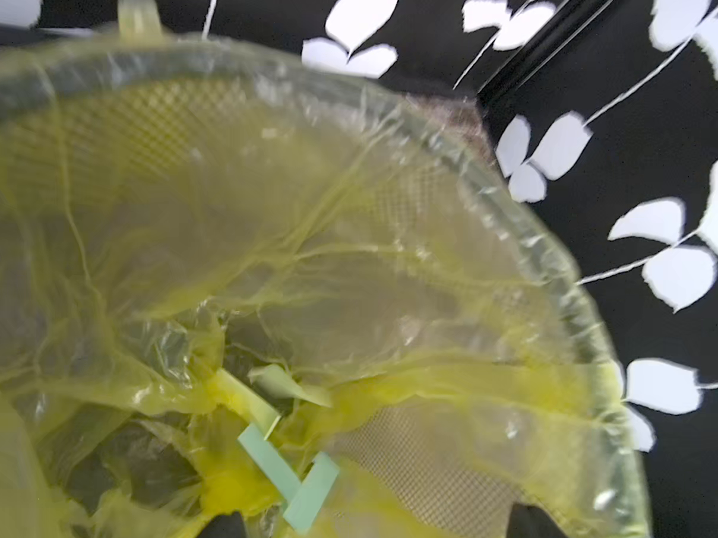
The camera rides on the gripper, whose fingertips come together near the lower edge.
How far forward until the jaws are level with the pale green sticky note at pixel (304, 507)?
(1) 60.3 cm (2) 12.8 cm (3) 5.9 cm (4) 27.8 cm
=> 2
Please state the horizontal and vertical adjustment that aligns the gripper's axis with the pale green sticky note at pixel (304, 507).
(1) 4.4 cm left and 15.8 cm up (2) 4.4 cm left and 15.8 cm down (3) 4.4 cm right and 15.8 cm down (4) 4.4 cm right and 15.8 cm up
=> 2
